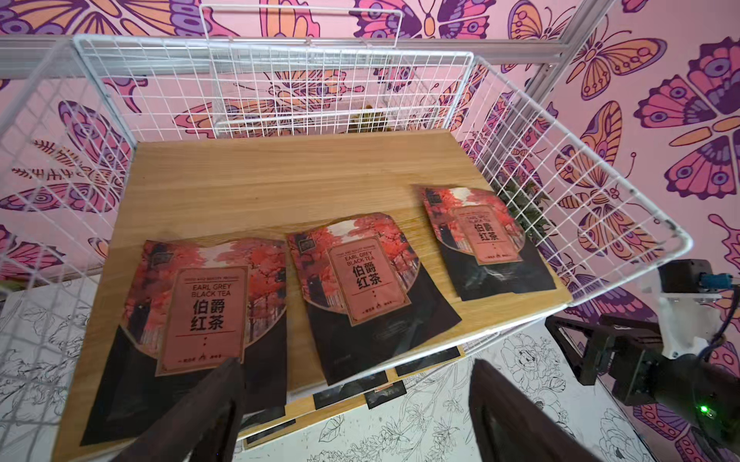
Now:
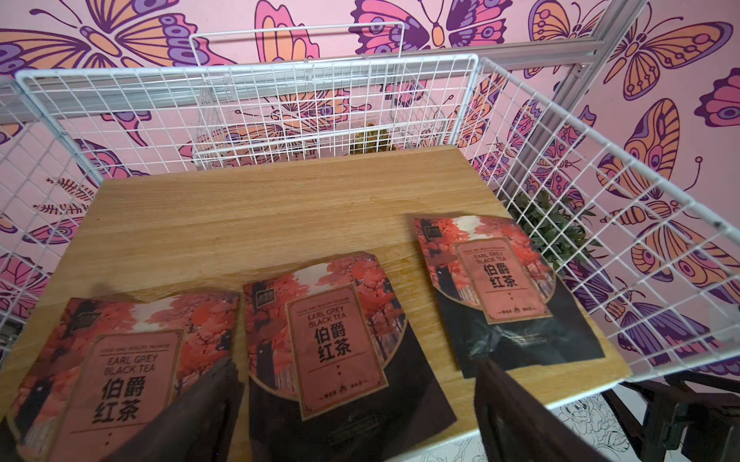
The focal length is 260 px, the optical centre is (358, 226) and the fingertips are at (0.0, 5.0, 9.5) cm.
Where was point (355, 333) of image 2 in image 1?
[383, 269]
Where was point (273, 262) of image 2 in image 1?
[309, 218]
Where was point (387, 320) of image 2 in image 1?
[405, 262]
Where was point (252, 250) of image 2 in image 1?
[288, 208]
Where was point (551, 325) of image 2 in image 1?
[521, 267]
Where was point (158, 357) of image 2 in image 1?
[232, 285]
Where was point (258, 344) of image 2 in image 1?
[308, 278]
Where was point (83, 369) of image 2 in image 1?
[174, 292]
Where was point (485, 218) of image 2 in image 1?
[474, 190]
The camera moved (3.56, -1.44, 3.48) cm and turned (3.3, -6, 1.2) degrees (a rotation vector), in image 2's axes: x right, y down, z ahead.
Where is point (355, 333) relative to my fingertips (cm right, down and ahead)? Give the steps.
Match in image 1: (383, 269)
Lens distortion: small
Corrected for the turn = (383, 269) rotated by (-3.3, 6, -1.2) degrees = (412, 285)
Disparity in x = 412 - 355 = 57 px
Pixels from centre = 412 - 358 = 54 px
Depth = (focal length × move right - pixels from centre × move ahead) / disparity = (260 × 3.56 - 54 × 3.48) / 57 = (925.6 - 187.92) / 57 = 737.68 / 57 = 12.9 cm
Right of the camera ≈ -0.1 cm
Down from the camera ≈ 5.0 cm
From the fingertips = (right, down, depth) - fingertips = (-0.1, 5.0, 12.9) - (0.0, 5.0, 9.5) = (-0.1, 0.0, 3.4) cm
If I closed now, would that point be between the fingertips? no
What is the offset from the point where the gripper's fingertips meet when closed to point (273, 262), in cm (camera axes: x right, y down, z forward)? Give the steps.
Match in image 1: (309, 218)
Lens distortion: small
Corrected for the turn = (309, 218) rotated by (-3.3, 6, -1.2) degrees = (337, 234)
Disparity in x = 337 - 273 = 64 px
Pixels from centre = 337 - 358 = -21 px
Depth = (focal length × move right - pixels from centre × move ahead) / disparity = (260 × 3.56 - (-21) × 3.48) / 64 = (925.6 - (-73.08)) / 64 = 998.68 / 64 = 15.6 cm
Right of the camera = (x - centre x) × depth / focal length = (273 - 358) × 15.6 / 260 = -5.1 cm
Down from the camera = (y - centre y) × depth / focal length = (262 - 226) × 15.6 / 260 = 2.2 cm
From the fingertips = (right, down, depth) - fingertips = (-5.1, 2.2, 15.6) - (0.0, 5.0, 9.5) = (-5.1, -2.8, 6.1) cm
If I closed now, would that point be between the fingertips? no
